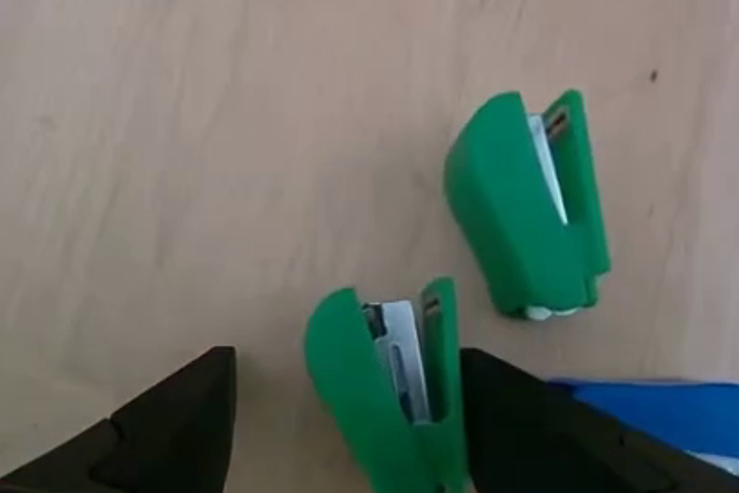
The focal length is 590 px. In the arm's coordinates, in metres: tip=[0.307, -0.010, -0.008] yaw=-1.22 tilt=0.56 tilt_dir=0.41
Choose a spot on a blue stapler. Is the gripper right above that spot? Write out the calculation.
Blue stapler: at (701, 426)
Spot straight below the gripper: (343, 373)
Offset right in the image ≈ 0.056 m
Offset up in the image ≈ -0.010 m
Image right, in the arm's axes = (cos(yaw), sin(yaw)) = (cos(-1.22), sin(-1.22)) = (0.344, -0.939)
Image up, in the arm's axes = (-sin(yaw), cos(yaw)) = (0.939, 0.344)
Move = offset right * image right + offset up * image up = 0.056 * (0.344, -0.939) + (-0.010) * (0.939, 0.344) = (0.010, -0.056) m
Goal = tip + move = (0.307, -0.010) + (0.010, -0.056) = (0.317, -0.066) m
Distance to move = sqrt(0.010^2 + (-0.056)^2) = 0.057 m
Lined up (within 0.02 m)? 0.057 >= 0.02, so no
